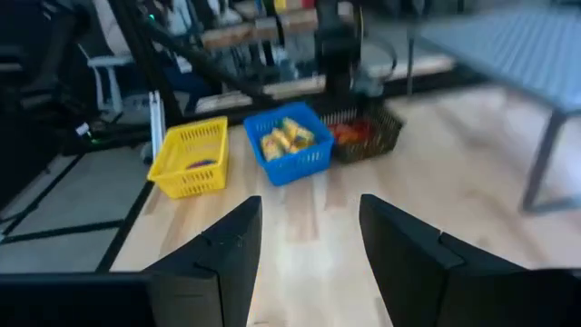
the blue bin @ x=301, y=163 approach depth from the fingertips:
30.9 cm
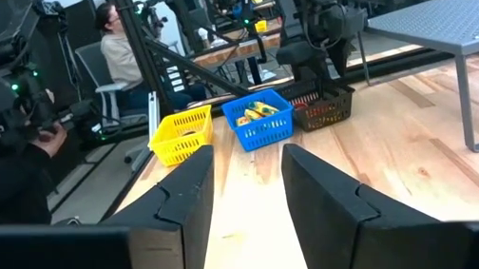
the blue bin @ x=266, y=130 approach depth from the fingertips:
39.5 cm
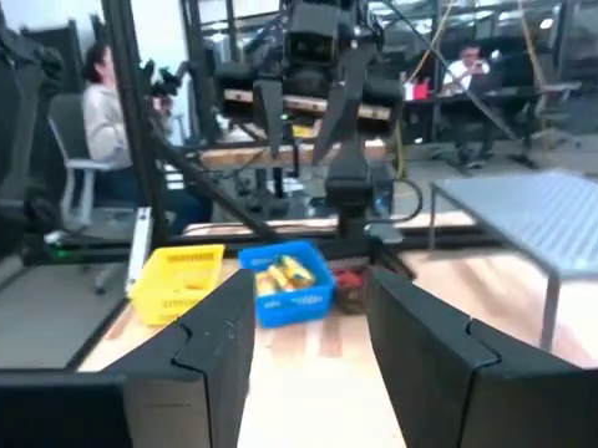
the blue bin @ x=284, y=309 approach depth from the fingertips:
35.7 cm
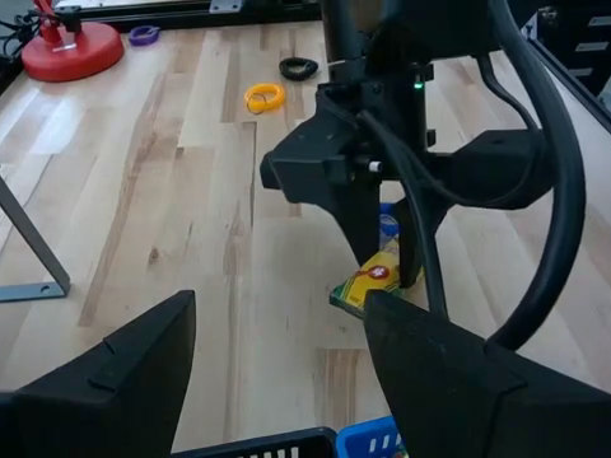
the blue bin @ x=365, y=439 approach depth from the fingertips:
5.2 cm
